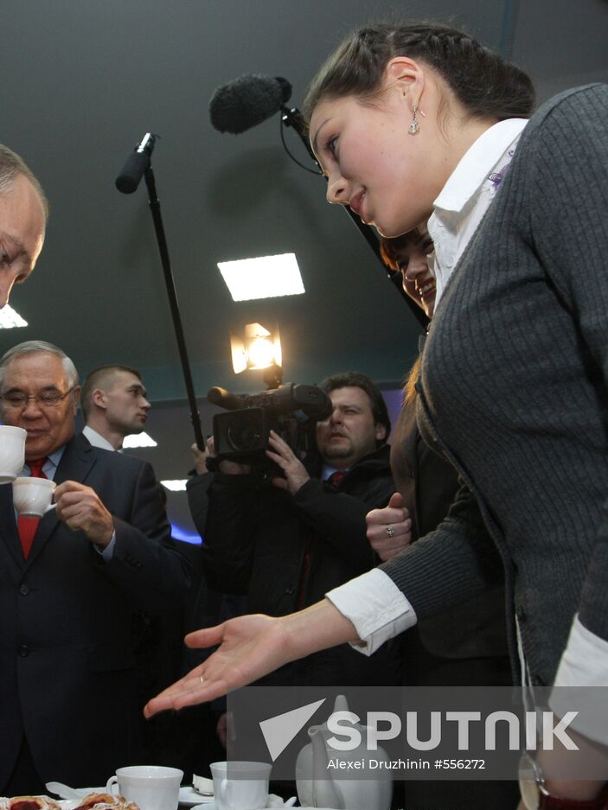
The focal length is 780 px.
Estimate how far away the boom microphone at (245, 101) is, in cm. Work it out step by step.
Opposite edges: (211, 125), (290, 83)
Real span parallel to the image plane ≈ 29.9 cm
Apparent span = √((290 − 211)² + (125 − 83)²) = 89 px
Distance = focal length × real span ÷ apparent span = 780 × 29.9 ÷ 89 = 262.0 cm
